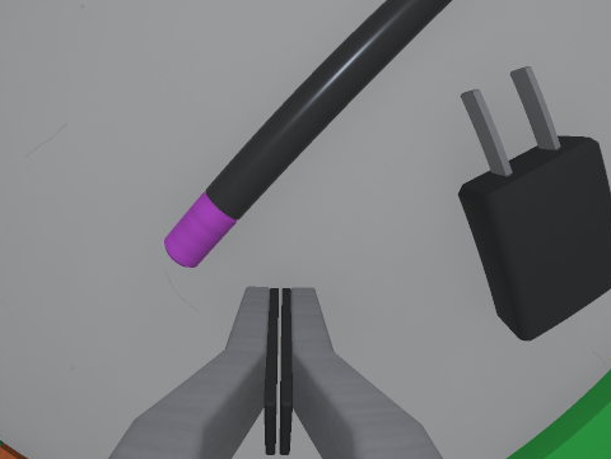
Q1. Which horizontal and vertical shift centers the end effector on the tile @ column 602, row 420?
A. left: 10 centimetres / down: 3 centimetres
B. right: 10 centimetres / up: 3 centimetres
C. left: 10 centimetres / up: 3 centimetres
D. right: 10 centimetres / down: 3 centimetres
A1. D

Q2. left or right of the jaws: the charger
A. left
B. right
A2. B

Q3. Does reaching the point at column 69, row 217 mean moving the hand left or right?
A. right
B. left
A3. B

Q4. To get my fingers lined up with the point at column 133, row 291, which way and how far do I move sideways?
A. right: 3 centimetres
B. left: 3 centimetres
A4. B

